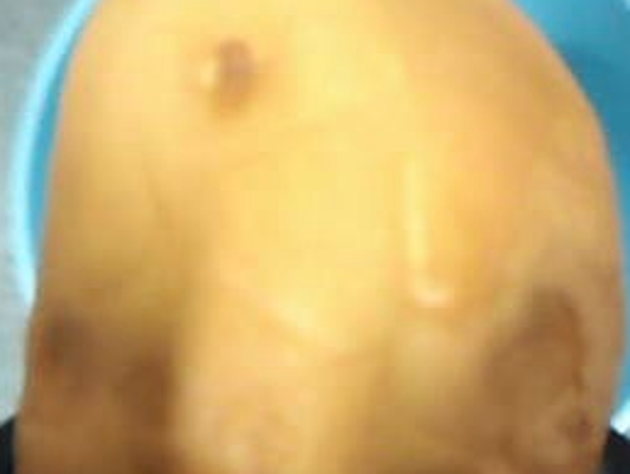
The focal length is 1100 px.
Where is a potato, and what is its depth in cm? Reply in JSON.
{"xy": [328, 338], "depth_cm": 7.9}
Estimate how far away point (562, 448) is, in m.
0.092
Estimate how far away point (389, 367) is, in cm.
8.0
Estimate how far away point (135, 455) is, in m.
0.083
